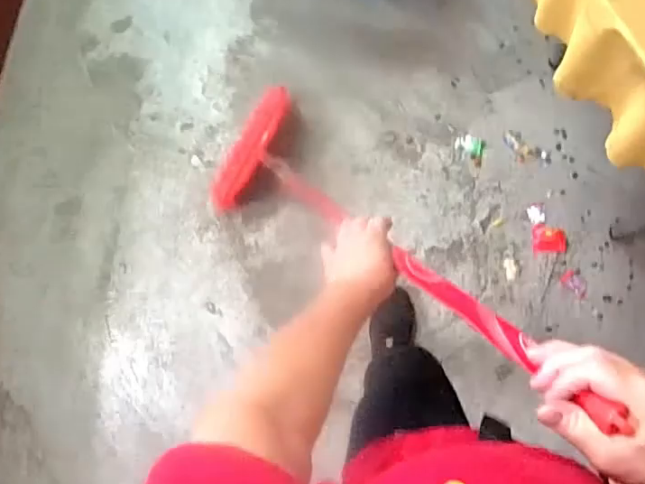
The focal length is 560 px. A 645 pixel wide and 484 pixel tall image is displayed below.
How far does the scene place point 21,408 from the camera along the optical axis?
1.454m

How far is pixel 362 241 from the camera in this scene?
2.028 ft

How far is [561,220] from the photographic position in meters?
1.210

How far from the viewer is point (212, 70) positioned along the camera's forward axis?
56.85 inches

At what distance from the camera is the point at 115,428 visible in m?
1.400

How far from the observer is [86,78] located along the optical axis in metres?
1.497

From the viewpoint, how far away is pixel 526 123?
1258 mm

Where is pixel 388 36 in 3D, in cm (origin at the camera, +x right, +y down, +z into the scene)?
(16.4, -52.5, 133.8)

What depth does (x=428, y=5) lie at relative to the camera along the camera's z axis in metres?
1.327

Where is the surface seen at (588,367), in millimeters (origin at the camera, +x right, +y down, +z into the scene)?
(178, 80, 333)

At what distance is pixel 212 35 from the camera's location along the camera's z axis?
4.735 ft

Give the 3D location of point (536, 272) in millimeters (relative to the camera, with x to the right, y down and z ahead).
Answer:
(495, 63, 1221)
